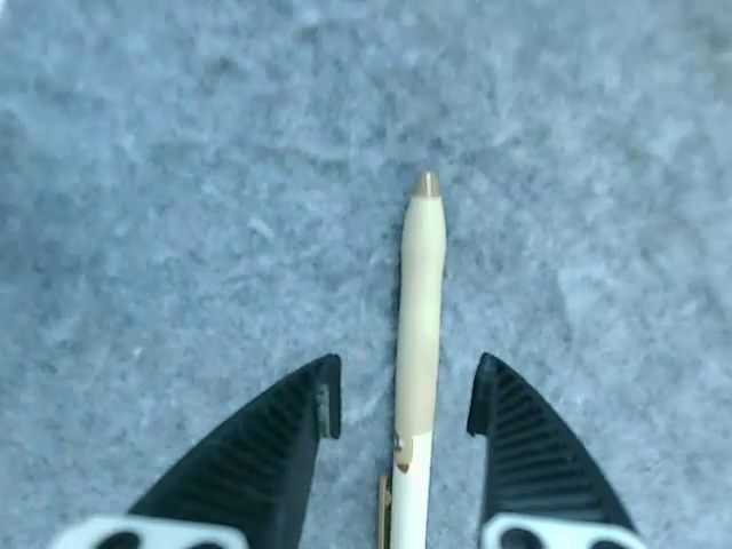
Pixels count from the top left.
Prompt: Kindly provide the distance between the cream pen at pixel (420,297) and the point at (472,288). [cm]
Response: 1.6 cm

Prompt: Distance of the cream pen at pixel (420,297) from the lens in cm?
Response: 13.2 cm

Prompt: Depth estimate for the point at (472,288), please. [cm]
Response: 13.8 cm

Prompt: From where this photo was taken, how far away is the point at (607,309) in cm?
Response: 13.9 cm

